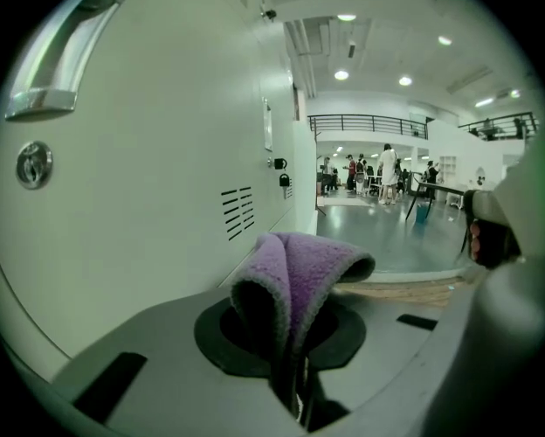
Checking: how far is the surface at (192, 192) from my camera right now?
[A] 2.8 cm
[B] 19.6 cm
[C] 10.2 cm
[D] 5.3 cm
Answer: [C]
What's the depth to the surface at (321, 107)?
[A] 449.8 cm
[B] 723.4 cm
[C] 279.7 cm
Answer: [A]
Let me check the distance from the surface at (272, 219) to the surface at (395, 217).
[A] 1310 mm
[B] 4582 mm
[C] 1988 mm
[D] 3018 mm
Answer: [D]
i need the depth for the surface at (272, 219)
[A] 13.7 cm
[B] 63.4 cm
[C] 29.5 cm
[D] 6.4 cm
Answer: [C]
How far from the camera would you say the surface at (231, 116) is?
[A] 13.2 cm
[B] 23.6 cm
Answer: [A]
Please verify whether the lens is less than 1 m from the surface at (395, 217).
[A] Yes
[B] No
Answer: [B]
